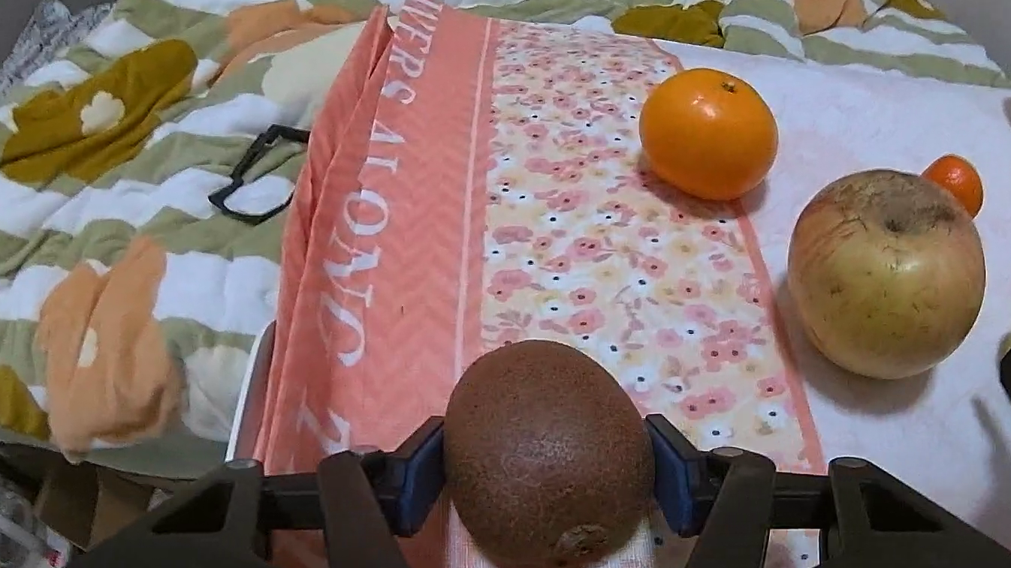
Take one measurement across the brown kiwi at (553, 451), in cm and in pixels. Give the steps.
True size ≈ 5.0 cm
Edges: (450, 493), (640, 417)
Apparent size = √((640 - 450)² + (493 - 417)²) = 205 px
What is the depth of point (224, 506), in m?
0.08
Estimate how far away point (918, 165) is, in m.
0.26
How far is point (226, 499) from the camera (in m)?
0.08
